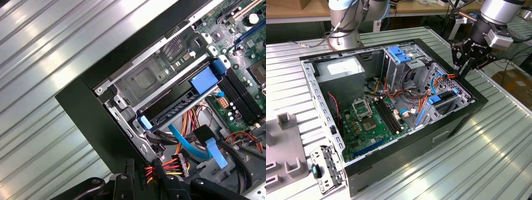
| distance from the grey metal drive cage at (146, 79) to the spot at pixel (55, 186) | 30.1 centimeters |
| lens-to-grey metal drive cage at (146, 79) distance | 34.4 centimeters |
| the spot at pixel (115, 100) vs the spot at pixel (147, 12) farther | the spot at pixel (147, 12) |
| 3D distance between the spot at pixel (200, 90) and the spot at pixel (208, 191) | 11.8 centimeters |
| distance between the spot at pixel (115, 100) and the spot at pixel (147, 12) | 24.9 centimeters |
